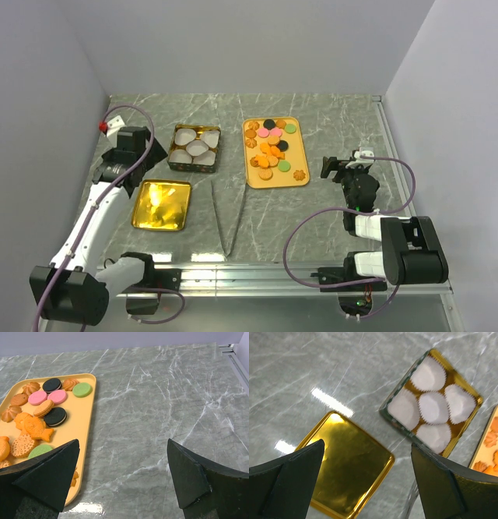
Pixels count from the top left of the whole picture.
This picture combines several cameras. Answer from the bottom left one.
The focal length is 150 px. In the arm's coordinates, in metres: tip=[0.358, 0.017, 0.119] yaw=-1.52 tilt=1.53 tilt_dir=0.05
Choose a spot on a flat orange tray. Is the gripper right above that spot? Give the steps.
Flat orange tray: pixel (83, 417)
Going straight down, the gripper lands at: (132, 479)
Gap right in the picture ≈ -0.099 m
Gap up in the picture ≈ 0.127 m
Picture right, in the arm's axes = (cos(yaw), sin(yaw)) = (cos(-1.52), sin(-1.52)) = (0.051, -0.999)
Picture up, in the arm's axes = (-sin(yaw), cos(yaw)) = (0.999, 0.051)
Move = gap right × picture right + gap up × picture up = -0.099 × (0.051, -0.999) + 0.127 × (0.999, 0.051) = (0.122, 0.105) m
New position = tip + move = (0.358, 0.017) + (0.122, 0.105) = (0.480, 0.122) m
Distance to move = √(0.122² + 0.105²) = 0.161 m
Lined up (within 0.02 m)? 0.161 ≥ 0.02, so no
